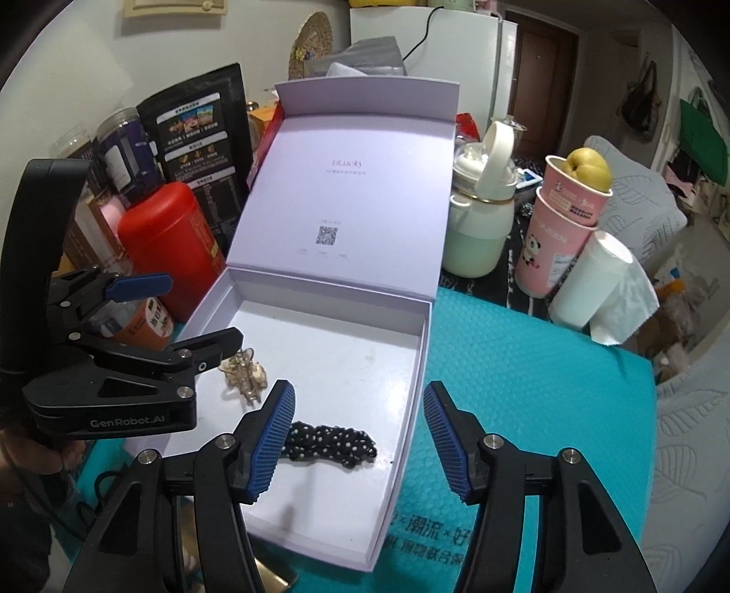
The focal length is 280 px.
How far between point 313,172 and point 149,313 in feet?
0.780

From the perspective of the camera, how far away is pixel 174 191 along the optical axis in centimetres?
22.6

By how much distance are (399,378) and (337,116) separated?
0.318 metres

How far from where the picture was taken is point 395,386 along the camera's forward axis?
25.5 centimetres

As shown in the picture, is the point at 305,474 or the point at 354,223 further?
the point at 354,223

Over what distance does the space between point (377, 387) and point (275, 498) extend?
0.455ft

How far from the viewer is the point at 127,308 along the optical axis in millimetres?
212

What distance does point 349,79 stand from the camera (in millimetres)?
242

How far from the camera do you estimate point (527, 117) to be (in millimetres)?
2335

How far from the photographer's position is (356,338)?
288 mm

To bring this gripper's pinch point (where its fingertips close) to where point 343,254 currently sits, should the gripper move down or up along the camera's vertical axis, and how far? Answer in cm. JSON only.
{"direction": "up", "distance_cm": 9.0}

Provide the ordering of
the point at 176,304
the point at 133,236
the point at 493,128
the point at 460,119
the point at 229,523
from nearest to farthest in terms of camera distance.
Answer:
the point at 229,523 → the point at 133,236 → the point at 493,128 → the point at 176,304 → the point at 460,119

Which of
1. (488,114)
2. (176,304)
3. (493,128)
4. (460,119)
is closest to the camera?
(493,128)

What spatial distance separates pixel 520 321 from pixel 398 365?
15.6 cm

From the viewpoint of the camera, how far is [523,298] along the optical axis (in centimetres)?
32.9

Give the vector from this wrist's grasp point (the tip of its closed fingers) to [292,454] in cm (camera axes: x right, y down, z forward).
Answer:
(-5.5, 7.8, 7.2)

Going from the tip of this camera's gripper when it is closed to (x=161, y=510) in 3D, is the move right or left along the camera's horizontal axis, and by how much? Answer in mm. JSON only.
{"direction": "left", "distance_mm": 53}

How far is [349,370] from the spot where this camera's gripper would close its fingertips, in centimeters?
13.9

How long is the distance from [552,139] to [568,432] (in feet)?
12.655

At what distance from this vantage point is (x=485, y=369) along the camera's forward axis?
0.258m

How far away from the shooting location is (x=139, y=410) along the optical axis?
81mm

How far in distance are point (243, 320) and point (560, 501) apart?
0.323 meters

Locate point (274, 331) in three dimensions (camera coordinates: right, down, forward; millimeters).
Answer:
(-92, 22, 296)

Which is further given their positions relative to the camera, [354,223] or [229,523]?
[354,223]

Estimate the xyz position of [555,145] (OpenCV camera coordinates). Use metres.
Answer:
(2.483, -2.101, 2.444)

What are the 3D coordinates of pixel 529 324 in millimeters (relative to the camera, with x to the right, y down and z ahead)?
(199, 15, 284)

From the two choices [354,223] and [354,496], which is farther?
[354,223]
